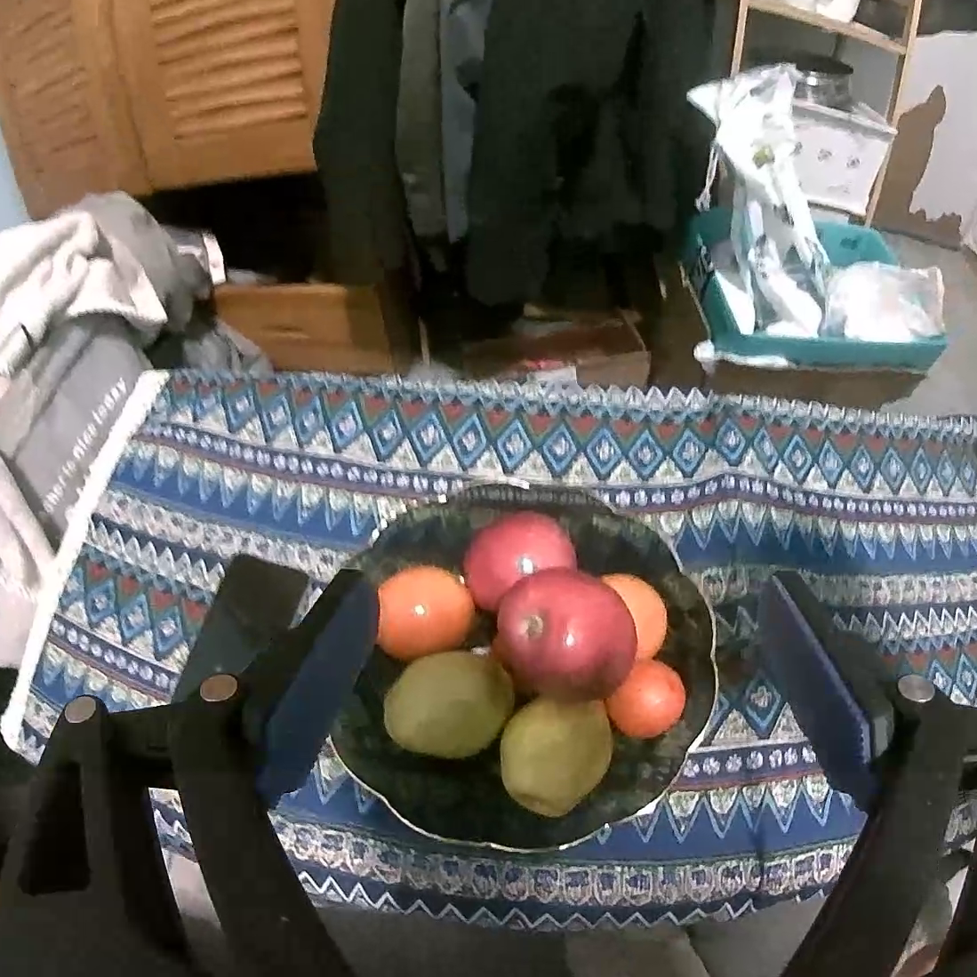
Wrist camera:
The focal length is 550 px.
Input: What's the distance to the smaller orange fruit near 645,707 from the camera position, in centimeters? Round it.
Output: Looks like 28 cm.
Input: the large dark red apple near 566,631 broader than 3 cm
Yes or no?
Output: Yes.
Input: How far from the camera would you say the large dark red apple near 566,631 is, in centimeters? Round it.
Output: Depth: 25 cm.
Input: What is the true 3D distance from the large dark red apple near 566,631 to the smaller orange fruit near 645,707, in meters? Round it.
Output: ~0.08 m
